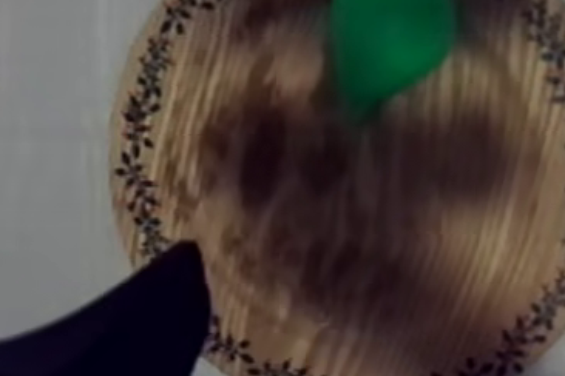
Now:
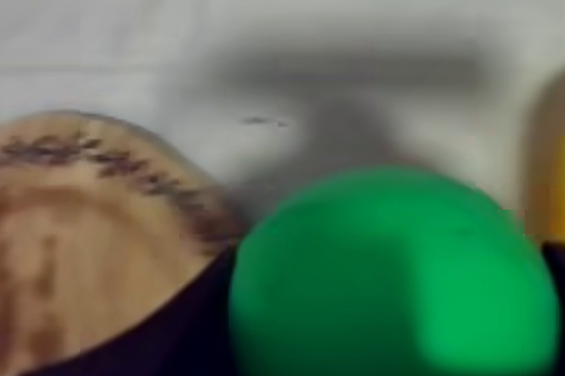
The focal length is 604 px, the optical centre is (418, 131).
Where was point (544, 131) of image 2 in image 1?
out of view
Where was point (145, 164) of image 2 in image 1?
out of view
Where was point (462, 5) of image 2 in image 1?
out of view
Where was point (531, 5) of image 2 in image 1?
out of view
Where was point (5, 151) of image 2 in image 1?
out of view
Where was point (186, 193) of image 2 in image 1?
out of view
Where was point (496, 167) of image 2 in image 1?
out of view
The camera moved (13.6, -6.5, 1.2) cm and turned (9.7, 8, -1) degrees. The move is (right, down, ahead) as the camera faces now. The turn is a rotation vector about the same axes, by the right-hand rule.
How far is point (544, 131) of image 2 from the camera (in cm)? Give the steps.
Same point in image 1: out of view, so can't triangulate
Estimated depth ~ 35.4 cm
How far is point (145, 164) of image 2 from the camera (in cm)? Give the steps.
Same point in image 1: out of view, so can't triangulate
Estimated depth ~ 32.4 cm
